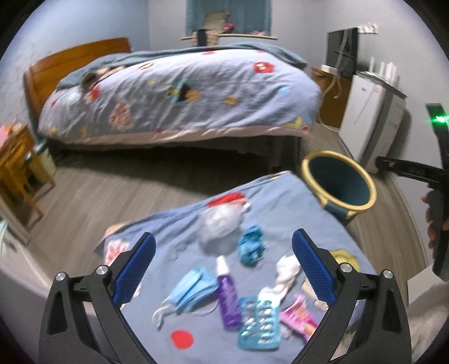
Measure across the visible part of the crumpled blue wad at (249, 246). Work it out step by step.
Real size ~ 5.2 cm
Endpoints: (237, 248), (265, 244)
Size in pixels = sqrt((265 - 237)**2 + (248 - 244)**2) = 28 px
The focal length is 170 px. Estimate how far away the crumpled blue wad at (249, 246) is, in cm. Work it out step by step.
Depth = focal length * real size / size in pixels = 170 * 5.2 / 28 = 31.6 cm
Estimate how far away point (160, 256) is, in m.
0.30
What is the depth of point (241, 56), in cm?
52.7
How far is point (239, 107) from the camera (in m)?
0.53
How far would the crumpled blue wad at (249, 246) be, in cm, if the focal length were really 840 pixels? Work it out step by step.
Depth = focal length * real size / size in pixels = 840 * 5.2 / 28 = 156.0 cm
